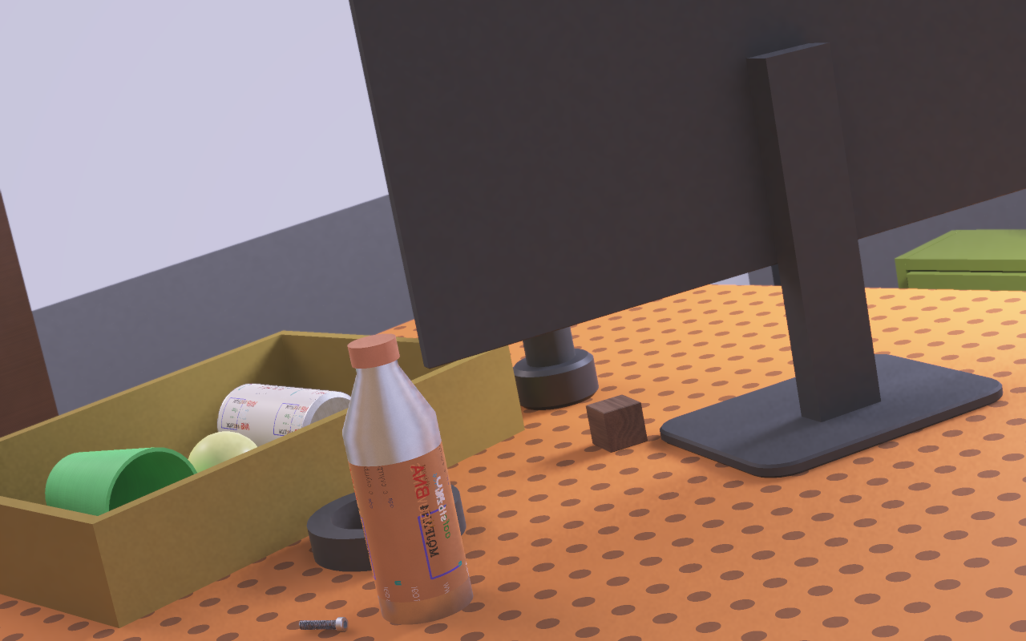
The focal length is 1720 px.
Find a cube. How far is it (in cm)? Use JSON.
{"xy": [616, 423], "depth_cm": 131.8}
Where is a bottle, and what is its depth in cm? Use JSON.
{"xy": [402, 489], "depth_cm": 104.4}
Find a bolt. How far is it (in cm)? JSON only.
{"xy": [325, 624], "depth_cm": 107.6}
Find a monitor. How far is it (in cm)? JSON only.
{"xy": [694, 179], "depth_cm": 122.3}
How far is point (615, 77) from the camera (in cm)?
118.5
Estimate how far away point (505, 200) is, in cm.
116.1
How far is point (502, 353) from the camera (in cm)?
140.1
